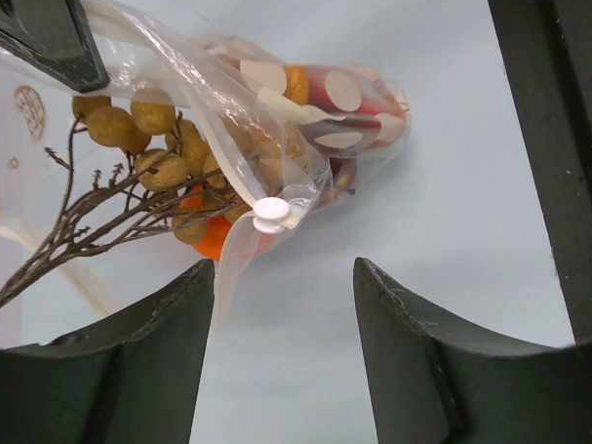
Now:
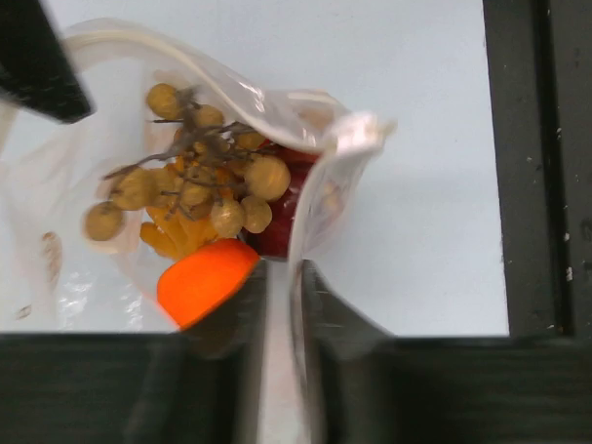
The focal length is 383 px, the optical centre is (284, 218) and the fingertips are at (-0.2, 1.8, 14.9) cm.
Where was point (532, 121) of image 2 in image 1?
[564, 136]
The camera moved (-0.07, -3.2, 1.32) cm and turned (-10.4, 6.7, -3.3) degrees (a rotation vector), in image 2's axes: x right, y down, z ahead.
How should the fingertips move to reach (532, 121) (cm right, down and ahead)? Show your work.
Match in image 1: (564, 136)
Lens distortion: small
Without the rotation = (564, 136) rotated by (10.4, -6.7, 3.3) degrees = (518, 84)
Parallax in y = 84 - 121 = -37 px
Pixels from centre = 84 - 218 = -134 px
Depth = (focal length × move down - pixels from centre × move ahead) / parallax = (383 × (-3.2) - (-134) × 1.32) / (-37) = (-1225.6 - (-176.88)) / (-37) = -1048.72 / (-37) = 28.3 cm
Right of the camera ≈ 18.5 cm
Down from the camera ≈ -7.2 cm
From the fingertips = (right, down, depth) - fingertips = (18.5, -7.2, 28.3) - (-0.2, 1.8, 14.9) = (18.7, -9.0, 13.4) cm
Would the fingertips close on that exact spot? no
